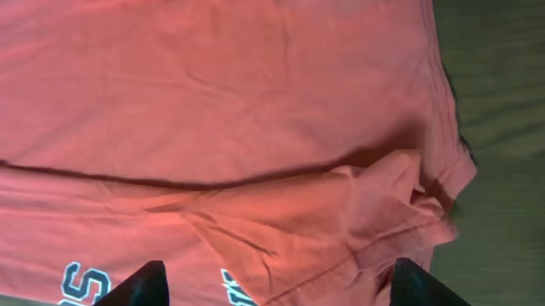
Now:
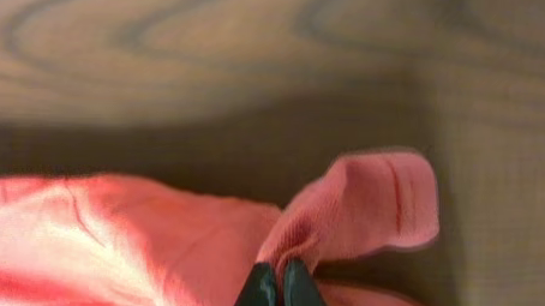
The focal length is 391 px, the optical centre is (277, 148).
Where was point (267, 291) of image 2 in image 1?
on the gripper
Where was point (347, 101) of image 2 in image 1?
out of view
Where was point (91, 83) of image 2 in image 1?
out of view
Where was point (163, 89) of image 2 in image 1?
out of view
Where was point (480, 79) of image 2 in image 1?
out of view
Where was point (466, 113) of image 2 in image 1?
out of view
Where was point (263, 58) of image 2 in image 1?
out of view
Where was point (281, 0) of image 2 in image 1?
out of view
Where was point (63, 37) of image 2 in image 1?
out of view
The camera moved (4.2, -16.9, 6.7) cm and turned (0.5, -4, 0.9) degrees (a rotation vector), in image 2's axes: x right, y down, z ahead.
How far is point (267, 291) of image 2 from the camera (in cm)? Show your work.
In image 1: it moves with the camera, so can't triangulate
Estimated depth ≈ 7.5 cm
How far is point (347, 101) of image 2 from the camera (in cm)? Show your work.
In image 1: out of view, so can't triangulate
Estimated depth ≈ 26.6 cm
